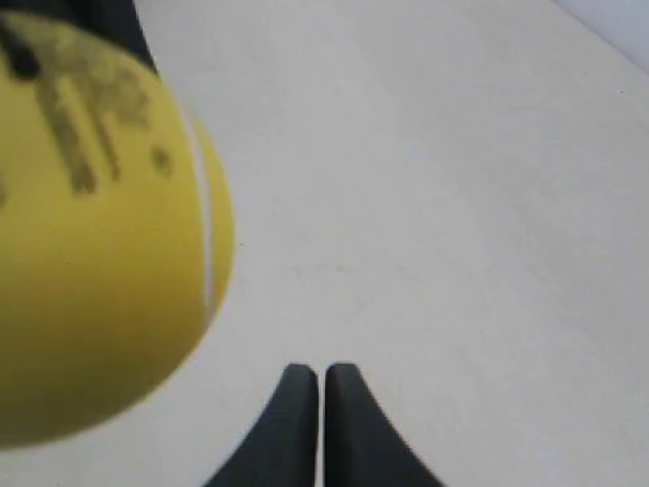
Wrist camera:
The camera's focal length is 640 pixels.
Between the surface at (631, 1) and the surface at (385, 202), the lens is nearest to the surface at (385, 202).
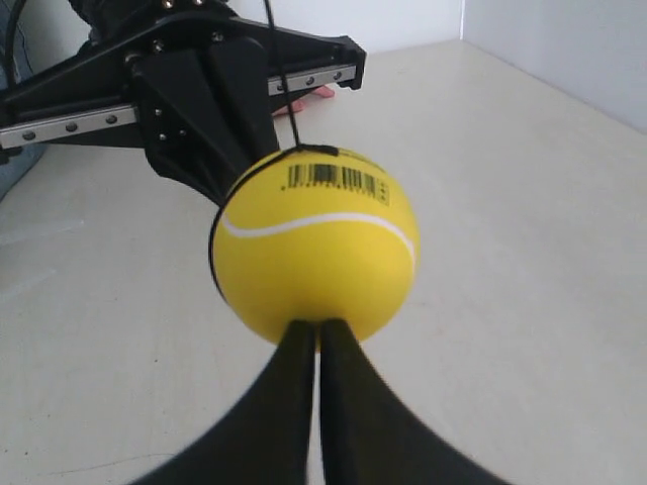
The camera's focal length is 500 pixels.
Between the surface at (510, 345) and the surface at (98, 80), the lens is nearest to the surface at (98, 80).
